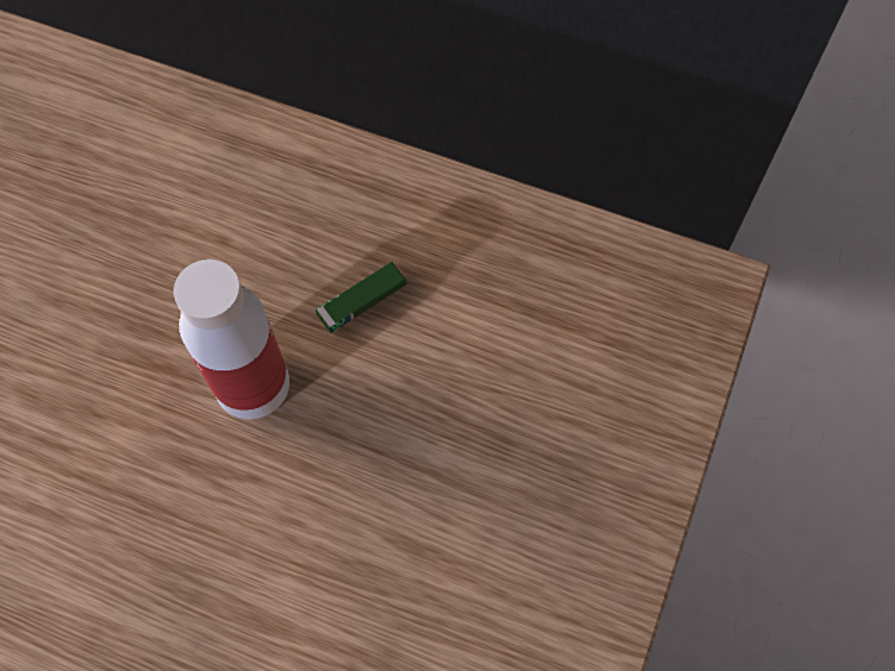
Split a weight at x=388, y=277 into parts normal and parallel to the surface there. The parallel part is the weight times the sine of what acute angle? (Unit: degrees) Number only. 0
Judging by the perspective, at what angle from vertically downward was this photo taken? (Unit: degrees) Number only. 24
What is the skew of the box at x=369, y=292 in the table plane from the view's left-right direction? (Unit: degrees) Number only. 36
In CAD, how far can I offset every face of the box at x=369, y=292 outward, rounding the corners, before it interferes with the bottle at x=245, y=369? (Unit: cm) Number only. 3
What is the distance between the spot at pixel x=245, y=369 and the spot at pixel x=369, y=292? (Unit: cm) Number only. 11
